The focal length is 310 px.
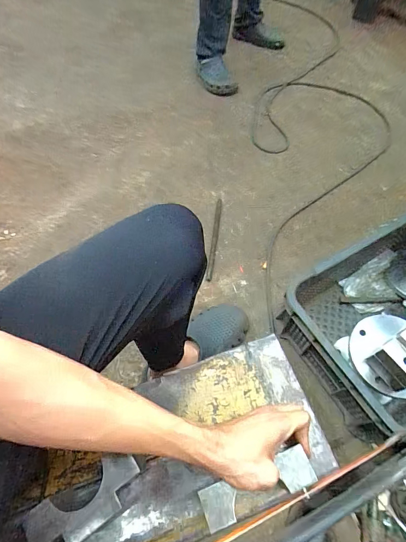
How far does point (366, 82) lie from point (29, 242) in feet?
5.289

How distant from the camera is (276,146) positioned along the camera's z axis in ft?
3.797

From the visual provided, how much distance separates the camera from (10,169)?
1119mm

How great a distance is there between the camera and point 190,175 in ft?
3.570

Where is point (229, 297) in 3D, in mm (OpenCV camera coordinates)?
(74, 72, 859)

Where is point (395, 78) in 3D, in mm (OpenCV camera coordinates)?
(900, -899, 1464)

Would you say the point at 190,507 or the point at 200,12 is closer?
the point at 190,507

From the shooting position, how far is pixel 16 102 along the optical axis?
4.135ft

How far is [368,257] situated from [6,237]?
1.092m

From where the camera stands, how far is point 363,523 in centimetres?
59.0

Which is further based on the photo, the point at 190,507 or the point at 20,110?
the point at 20,110

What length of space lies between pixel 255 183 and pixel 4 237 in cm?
83.8

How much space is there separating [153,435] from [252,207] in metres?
0.847

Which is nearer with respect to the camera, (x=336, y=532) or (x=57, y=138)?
(x=336, y=532)

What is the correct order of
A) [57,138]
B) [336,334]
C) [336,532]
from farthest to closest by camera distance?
[57,138] > [336,334] > [336,532]

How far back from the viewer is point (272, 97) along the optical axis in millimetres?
1369

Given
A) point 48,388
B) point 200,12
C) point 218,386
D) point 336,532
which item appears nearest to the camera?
point 48,388

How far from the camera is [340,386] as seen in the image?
704mm

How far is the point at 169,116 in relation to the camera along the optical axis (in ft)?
3.980

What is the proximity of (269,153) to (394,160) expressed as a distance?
437mm

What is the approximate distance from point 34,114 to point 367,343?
1397mm

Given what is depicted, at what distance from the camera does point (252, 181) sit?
3.512 ft

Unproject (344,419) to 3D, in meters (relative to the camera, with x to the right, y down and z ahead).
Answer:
(0.314, 0.329, 0.692)
